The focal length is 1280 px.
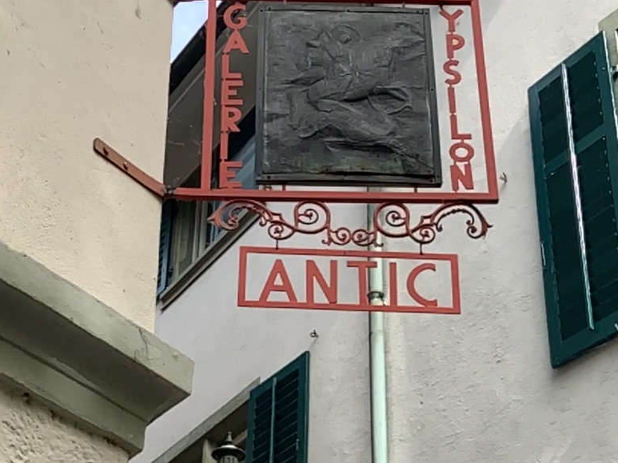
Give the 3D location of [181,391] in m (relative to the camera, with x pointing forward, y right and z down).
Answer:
(2.39, -0.24, 0.30)

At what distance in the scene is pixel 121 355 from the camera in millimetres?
2305

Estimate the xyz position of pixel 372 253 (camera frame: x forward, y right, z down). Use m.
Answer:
(2.61, 0.13, 0.04)

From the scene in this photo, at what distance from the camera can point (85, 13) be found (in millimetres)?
2713

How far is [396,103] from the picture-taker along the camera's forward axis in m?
2.81

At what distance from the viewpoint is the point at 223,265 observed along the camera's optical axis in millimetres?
2589

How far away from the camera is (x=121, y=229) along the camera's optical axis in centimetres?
253

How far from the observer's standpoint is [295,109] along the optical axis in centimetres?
280

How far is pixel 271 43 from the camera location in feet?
9.61

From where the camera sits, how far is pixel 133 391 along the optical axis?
7.65ft

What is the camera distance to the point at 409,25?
2.98 meters
